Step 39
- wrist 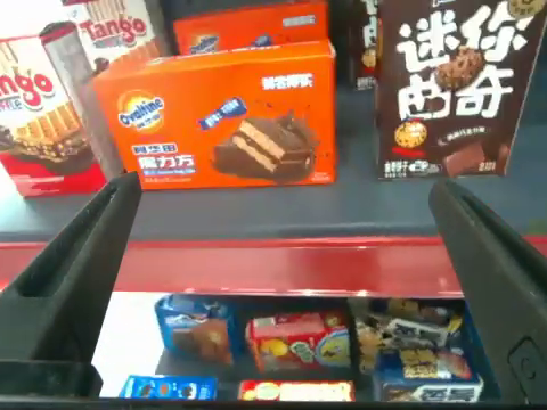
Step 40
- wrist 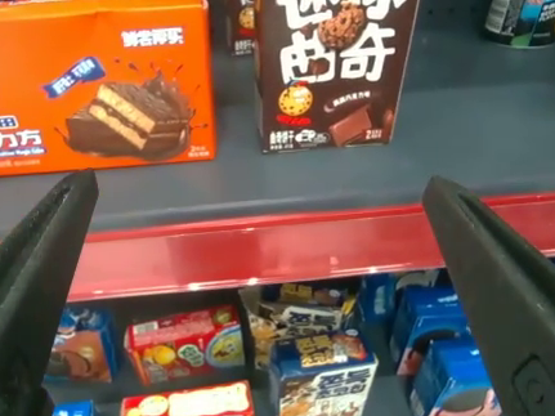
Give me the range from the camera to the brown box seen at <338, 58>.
10.3 in

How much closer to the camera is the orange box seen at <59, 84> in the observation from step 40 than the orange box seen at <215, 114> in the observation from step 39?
1.5 in

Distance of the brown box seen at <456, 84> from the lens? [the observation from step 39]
9.8 in

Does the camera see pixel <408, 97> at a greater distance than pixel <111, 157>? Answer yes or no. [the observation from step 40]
yes

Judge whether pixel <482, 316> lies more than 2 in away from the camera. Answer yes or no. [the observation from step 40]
yes

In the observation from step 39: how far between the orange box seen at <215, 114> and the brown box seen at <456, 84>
6.4 in

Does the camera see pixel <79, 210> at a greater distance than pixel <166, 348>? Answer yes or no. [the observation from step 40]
no

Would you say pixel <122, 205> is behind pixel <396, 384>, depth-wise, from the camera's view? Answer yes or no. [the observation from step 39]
no

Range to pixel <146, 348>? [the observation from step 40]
20.8 in

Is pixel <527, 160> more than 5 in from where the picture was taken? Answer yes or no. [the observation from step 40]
yes

